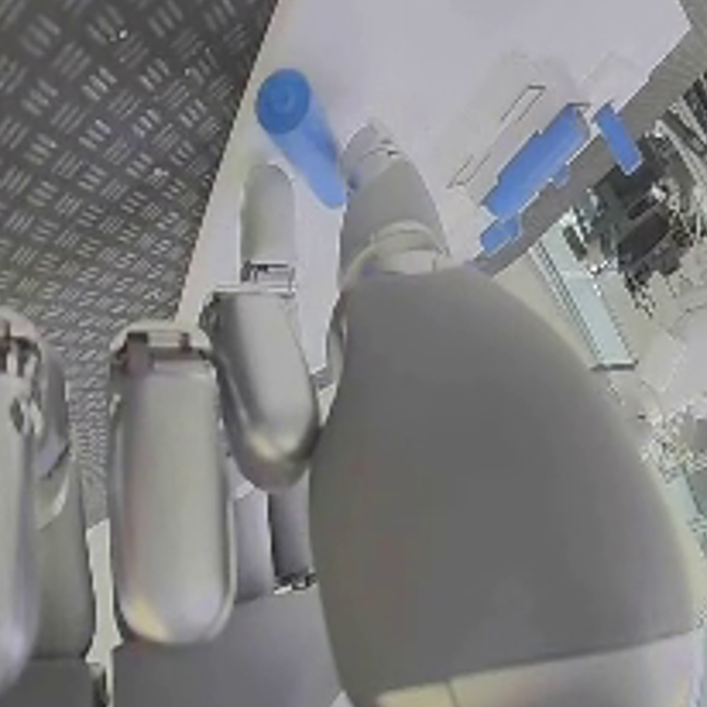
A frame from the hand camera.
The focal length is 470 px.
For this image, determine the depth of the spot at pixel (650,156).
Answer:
1.518 m
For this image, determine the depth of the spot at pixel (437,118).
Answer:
0.176 m
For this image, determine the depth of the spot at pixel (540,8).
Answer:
0.151 m
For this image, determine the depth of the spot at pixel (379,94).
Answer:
0.142 m
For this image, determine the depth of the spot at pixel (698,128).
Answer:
0.683 m
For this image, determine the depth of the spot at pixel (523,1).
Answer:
0.141 m
